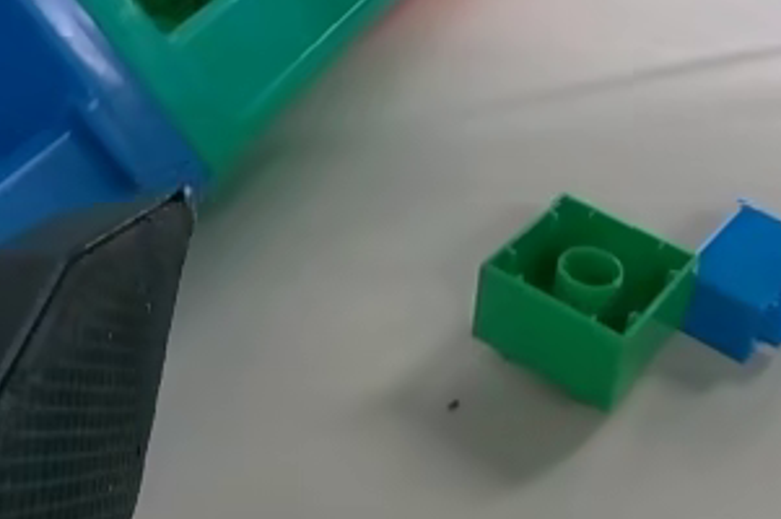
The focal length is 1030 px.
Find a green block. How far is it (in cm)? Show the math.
Pixel: (585, 291)
Endpoints: (535, 371), (623, 225)
Span in pixels = √((623 − 535)² + (371 − 225)²) = 170 px
Physical span ≈ 3.5 cm
Depth = focal length × physical span ÷ span in pixels = 1030 × 3.5 ÷ 170 = 21.2 cm
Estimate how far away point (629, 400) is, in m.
0.201
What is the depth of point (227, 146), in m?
0.209
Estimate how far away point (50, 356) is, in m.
0.069
